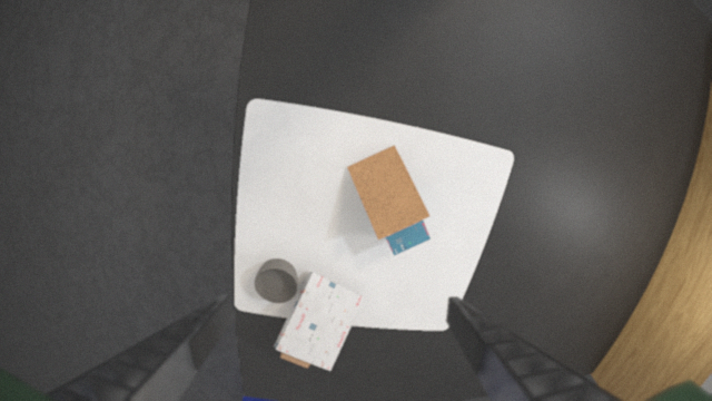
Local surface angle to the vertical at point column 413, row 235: 90°
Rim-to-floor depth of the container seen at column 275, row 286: 29 millimetres
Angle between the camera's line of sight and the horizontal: 68°
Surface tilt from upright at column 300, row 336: 53°
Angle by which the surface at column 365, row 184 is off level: 41°
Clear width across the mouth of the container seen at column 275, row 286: 69 millimetres
